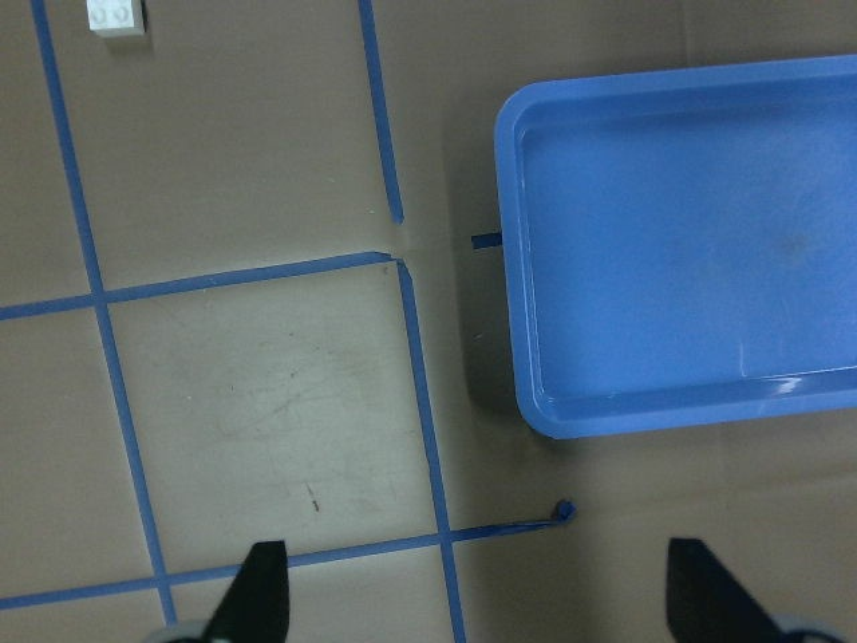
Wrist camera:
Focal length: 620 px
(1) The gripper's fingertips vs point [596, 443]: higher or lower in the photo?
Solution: In the photo, the gripper's fingertips appear lower than point [596, 443].
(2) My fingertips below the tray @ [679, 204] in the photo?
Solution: Yes.
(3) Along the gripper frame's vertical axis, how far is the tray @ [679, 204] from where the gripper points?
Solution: Shift 0.116 m up.
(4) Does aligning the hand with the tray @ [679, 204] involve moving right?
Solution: Yes.
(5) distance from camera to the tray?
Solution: The camera is 0.488 m from the tray.
